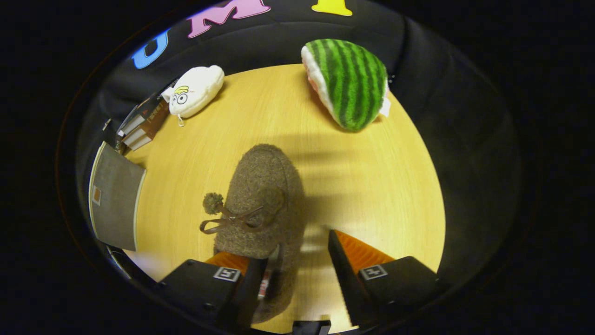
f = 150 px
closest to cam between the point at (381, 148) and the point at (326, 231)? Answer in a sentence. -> Looking at the point at (381, 148) and the point at (326, 231), the camera sits closer to the point at (326, 231).
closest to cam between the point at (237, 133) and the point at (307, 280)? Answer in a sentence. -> Looking at the point at (237, 133) and the point at (307, 280), the camera sits closer to the point at (307, 280).
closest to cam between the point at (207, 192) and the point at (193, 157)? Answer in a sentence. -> Looking at the point at (207, 192) and the point at (193, 157), the camera sits closer to the point at (207, 192).
